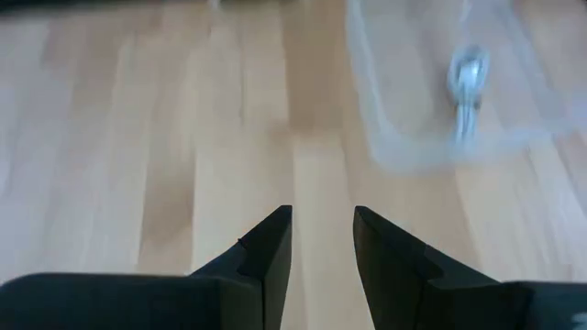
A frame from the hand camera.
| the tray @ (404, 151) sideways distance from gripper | Right 0.09 m. |
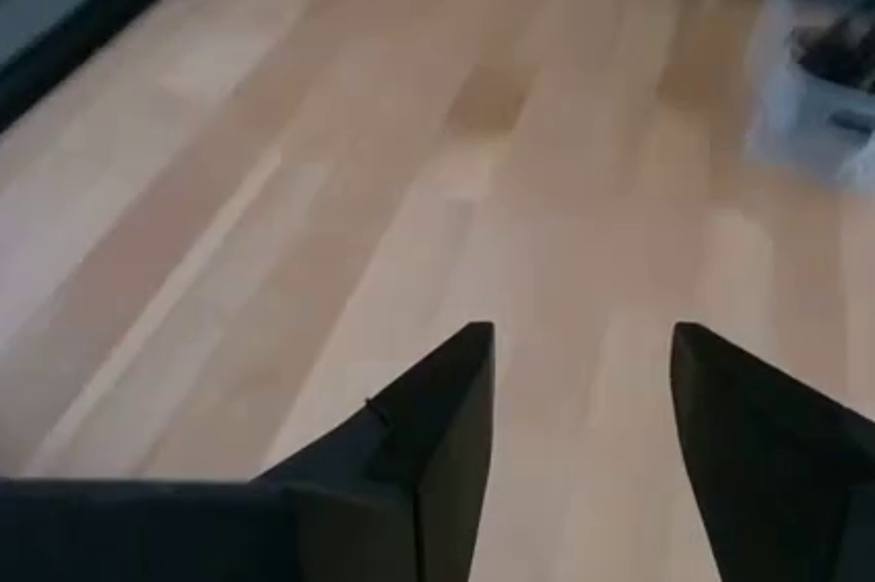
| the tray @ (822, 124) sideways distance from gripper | Right 0.19 m. |
